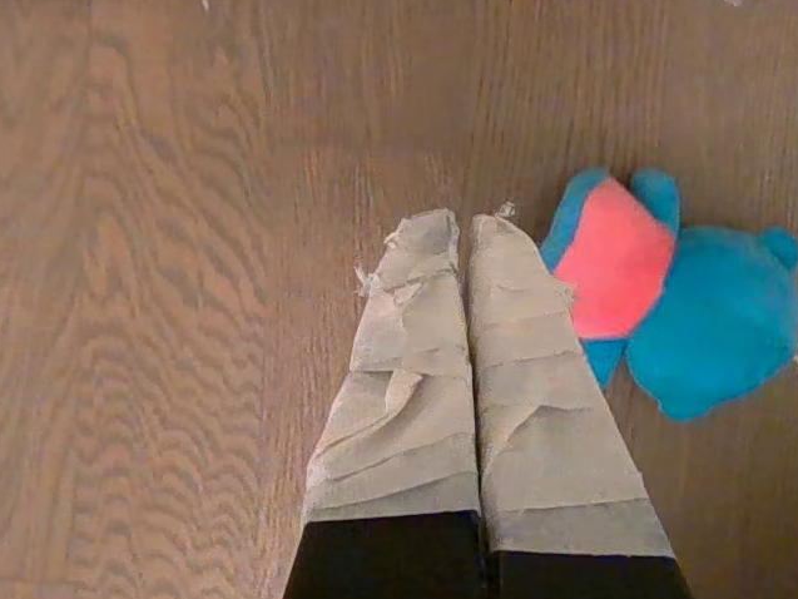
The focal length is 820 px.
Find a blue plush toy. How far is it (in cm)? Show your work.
Location: (709, 343)
Edge pixels: (669, 417), (755, 234)
Apparent span = sqrt((755 - 669)^2 + (417 - 234)^2) = 202 px
Actual span: about 12.3 cm
Distance = focal length * actual span / apparent span = 820 * 12.3 / 202 = 49.9 cm
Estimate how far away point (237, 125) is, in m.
0.549
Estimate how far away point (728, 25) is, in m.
0.532
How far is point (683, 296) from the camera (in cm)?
46.9
